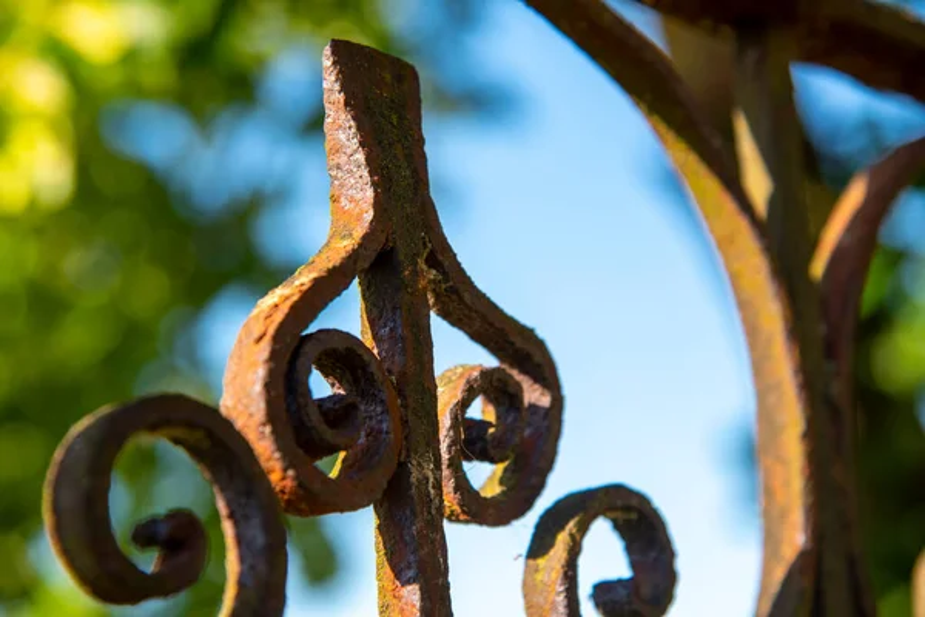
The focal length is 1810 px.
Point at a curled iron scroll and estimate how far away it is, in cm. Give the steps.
Position in the image: (332, 352)
Edge pixels: (309, 514), (332, 56)
Span in pixels = √((332 - 309)² + (514 - 56)²) = 459 px
Real span ≈ 14.2 cm
Distance = focal length × real span / span in pixels = 1810 × 14.2 / 459 = 56.0 cm
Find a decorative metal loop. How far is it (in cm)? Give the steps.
Position in the image: (344, 417)
Edge pixels: (324, 330), (364, 506)
Span in pixels = √((364 - 324)² + (506 - 330)²) = 180 px
Real span ≈ 5.7 cm
Distance = focal length × real span / span in pixels = 1810 × 5.7 / 180 = 57.3 cm
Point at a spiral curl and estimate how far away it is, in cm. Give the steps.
Position in the image: (480, 441)
Edge pixels: (480, 366), (481, 523)
Span in pixels = √((481 - 480)² + (523 - 366)²) = 157 px
Real span ≈ 5.6 cm
Distance = focal length × real span / span in pixels = 1810 × 5.6 / 157 = 64.6 cm
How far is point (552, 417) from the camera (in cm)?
66.6
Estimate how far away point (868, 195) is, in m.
0.860
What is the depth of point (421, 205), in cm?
62.9
